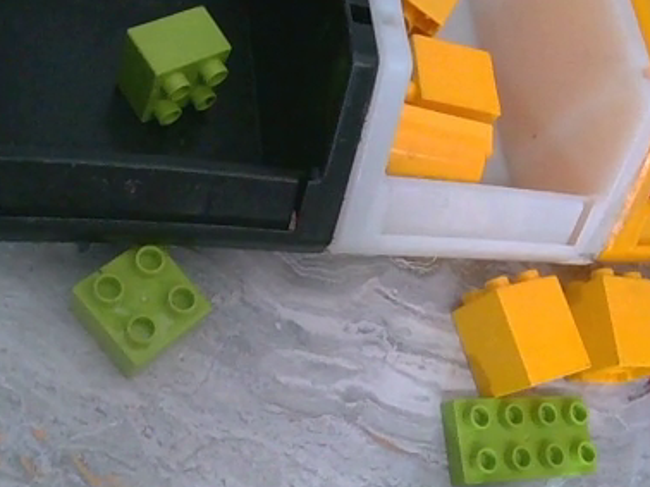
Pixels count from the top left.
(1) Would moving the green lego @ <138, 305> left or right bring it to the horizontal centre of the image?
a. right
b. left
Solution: a.
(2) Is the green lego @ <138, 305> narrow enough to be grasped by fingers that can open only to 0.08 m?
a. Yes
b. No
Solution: a.
